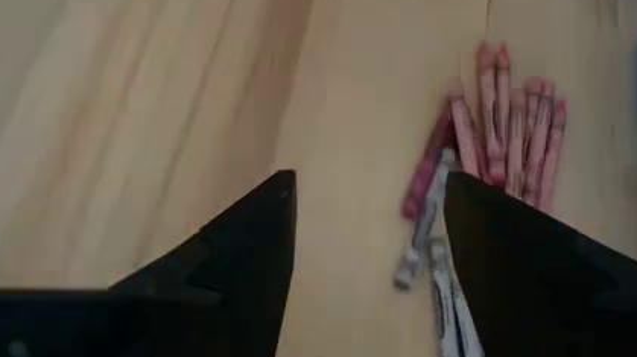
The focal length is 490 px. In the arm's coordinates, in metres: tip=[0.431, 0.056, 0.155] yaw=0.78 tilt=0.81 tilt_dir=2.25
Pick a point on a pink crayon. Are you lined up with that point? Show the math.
Pink crayon: pixel (551, 161)
Where the gripper would land, going straight down: (316, 284)
Offset right in the image ≈ 0.133 m
Offset up in the image ≈ 0.068 m
Image right, in the arm's axes = (cos(yaw), sin(yaw)) = (cos(0.78), sin(0.78)) = (0.711, 0.703)
Image up, in the arm's axes = (-sin(yaw), cos(yaw)) = (-0.703, 0.711)
Move = offset right · image right + offset up · image up = 0.133 · (0.711, 0.703) + 0.068 · (-0.703, 0.711) = (0.047, 0.142) m
Target = tip + move = (0.431, 0.056) + (0.047, 0.142) = (0.478, 0.198) m
Distance to move = √(0.047² + 0.142²) = 0.150 m
Lined up (within 0.02 m)? 0.150 ≥ 0.02, so no
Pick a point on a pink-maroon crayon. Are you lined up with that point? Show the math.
Pink-maroon crayon: pixel (443, 135)
Where the gripper would land, going straight down: (316, 284)
Offset right in the image ≈ 0.070 m
Offset up in the image ≈ 0.080 m
Image right, in the arm's axes = (cos(yaw), sin(yaw)) = (cos(0.78), sin(0.78)) = (0.711, 0.703)
Image up, in the arm's axes = (-sin(yaw), cos(yaw)) = (-0.703, 0.711)
Move = offset right · image right + offset up · image up = 0.070 · (0.711, 0.703) + 0.080 · (-0.703, 0.711) = (-0.006, 0.106) m
Target = tip + move = (0.431, 0.056) + (-0.006, 0.106) = (0.425, 0.162) m
Distance to move = √((-0.006)² + 0.106²) = 0.106 m
Lined up (within 0.02 m)? 0.106 ≥ 0.02, so no
